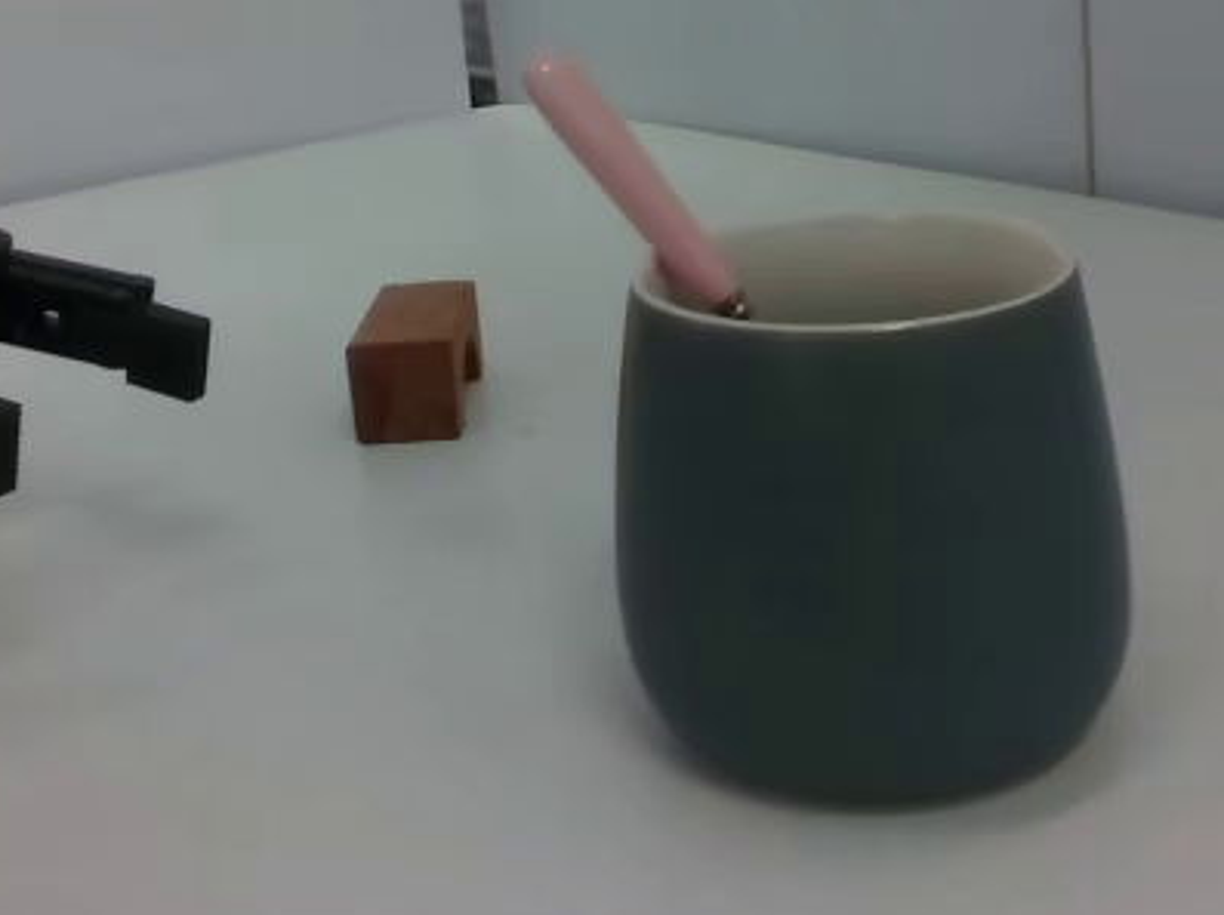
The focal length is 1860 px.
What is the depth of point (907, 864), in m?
0.311
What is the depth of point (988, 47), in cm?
75.5
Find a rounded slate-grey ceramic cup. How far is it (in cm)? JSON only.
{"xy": [870, 531], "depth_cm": 30.5}
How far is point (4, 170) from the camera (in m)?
0.900
